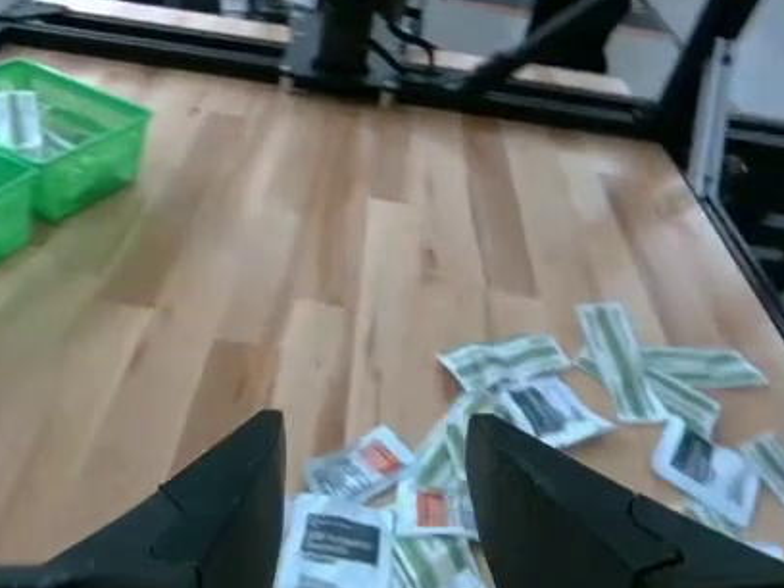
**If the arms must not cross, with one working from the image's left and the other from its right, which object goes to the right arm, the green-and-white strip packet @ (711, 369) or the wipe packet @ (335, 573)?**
The green-and-white strip packet

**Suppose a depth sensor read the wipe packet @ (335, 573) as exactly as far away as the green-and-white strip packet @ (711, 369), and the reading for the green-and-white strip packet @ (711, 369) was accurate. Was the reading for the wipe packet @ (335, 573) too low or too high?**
Too high

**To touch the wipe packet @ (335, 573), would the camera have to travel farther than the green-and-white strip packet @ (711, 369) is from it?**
No

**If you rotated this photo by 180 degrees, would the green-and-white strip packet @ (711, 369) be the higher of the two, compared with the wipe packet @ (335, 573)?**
No

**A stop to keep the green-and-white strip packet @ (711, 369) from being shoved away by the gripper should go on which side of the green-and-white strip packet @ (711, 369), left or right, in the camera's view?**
Right

